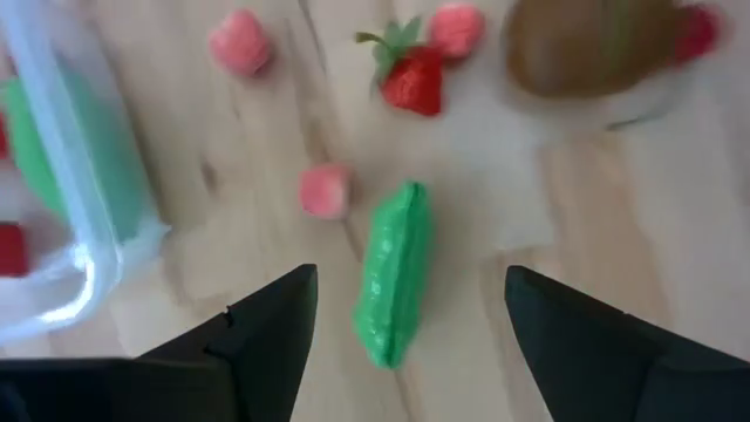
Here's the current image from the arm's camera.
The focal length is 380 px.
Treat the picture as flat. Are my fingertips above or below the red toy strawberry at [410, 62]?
below
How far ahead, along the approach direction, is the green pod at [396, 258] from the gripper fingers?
74 millimetres
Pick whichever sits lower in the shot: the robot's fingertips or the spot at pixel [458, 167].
the robot's fingertips
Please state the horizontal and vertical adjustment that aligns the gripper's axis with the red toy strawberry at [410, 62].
5 millimetres right, 62 millimetres up
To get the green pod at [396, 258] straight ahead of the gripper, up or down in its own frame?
down
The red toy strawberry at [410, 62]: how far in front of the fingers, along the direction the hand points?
99 millimetres
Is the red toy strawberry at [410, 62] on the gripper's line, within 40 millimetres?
no
